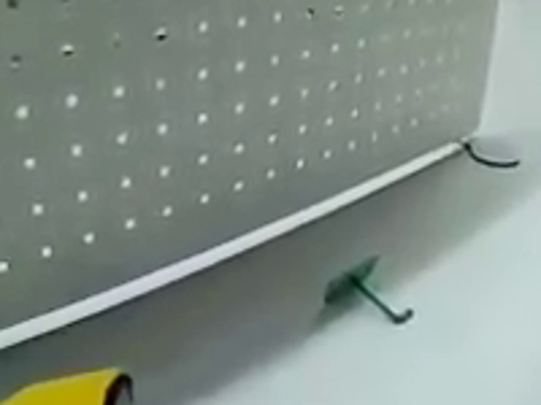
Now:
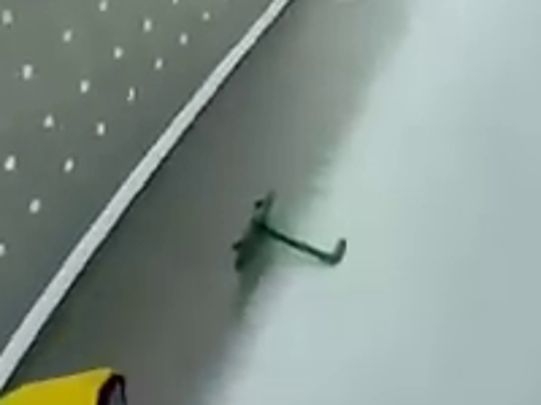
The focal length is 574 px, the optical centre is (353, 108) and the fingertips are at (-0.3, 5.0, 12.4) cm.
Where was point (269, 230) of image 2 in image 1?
[360, 285]
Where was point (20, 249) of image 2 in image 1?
[145, 233]
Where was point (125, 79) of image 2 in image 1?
[272, 160]
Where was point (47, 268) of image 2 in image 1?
[161, 259]
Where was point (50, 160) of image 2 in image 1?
[192, 187]
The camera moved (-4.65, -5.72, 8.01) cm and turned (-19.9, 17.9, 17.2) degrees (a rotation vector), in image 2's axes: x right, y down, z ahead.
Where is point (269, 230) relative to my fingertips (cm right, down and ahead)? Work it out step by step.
In image 1: (360, 285)
Lens distortion: small
Corrected for the turn = (360, 285) rotated by (19.9, -17.9, -17.2) degrees = (203, 101)
Shift in y = 101 - 230 = -129 px
Pixels from centre = 101 - 108 = -7 px
Depth = (focal length × move down - pixels from centre × move ahead) / shift = (574 × (-5.72) - (-7) × 8.01) / (-129) = (-3283.28 - (-56.07)) / (-129) = -3227.21 / (-129) = 25.0 cm
Right of the camera ≈ -3.8 cm
Down from the camera ≈ 5.4 cm
Offset = (right, down, depth) - fingertips = (-3.8, 5.4, 25.0) - (-0.3, 5.0, 12.4) = (-3.5, 0.4, 12.6) cm
Between the fingers? no
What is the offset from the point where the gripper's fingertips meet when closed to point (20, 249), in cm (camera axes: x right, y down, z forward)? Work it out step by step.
In image 1: (145, 233)
Lens distortion: too large to triangulate
Depth by eye ≈ 20.8 cm
Right of the camera ≈ -14.1 cm
Down from the camera ≈ 6.0 cm
Offset = (right, down, depth) - fingertips = (-14.1, 6.0, 20.8) - (-0.3, 5.0, 12.4) = (-13.8, 1.0, 8.4) cm
Between the fingers? no
